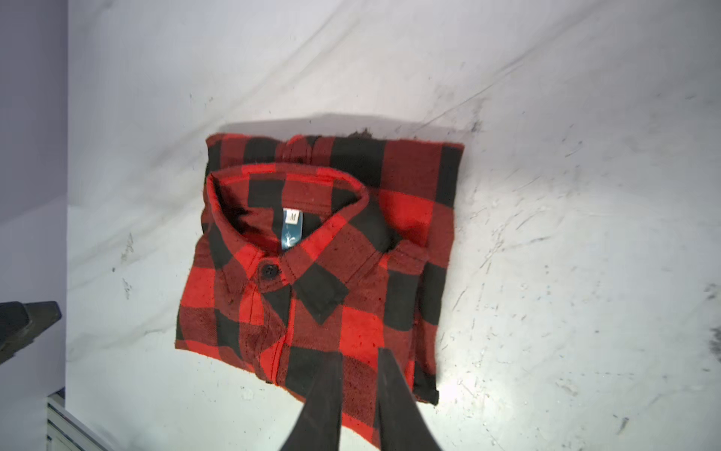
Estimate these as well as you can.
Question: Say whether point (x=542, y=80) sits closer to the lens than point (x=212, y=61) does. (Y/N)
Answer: Y.

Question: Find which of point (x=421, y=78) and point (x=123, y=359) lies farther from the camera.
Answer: That's point (x=123, y=359).

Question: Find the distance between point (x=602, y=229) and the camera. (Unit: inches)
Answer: The depth is 6.4 in.

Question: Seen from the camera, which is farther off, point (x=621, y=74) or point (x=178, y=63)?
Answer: Point (x=178, y=63), I'd say.

